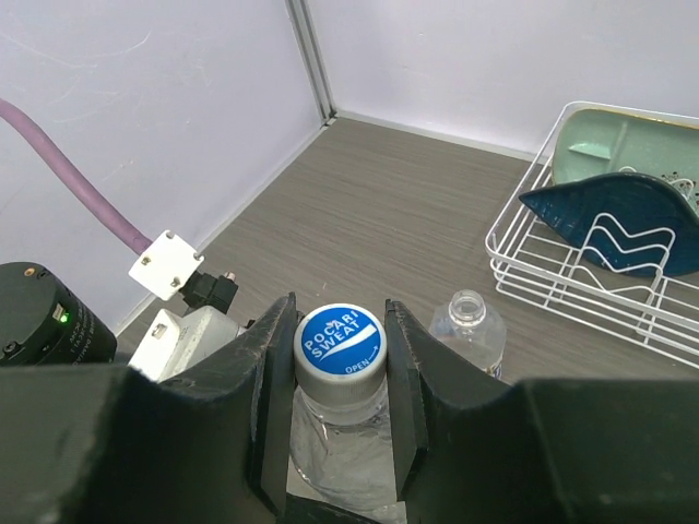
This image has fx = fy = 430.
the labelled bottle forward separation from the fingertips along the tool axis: 11 centimeters
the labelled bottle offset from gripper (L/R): right 10 centimeters
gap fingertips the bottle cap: 2 centimeters
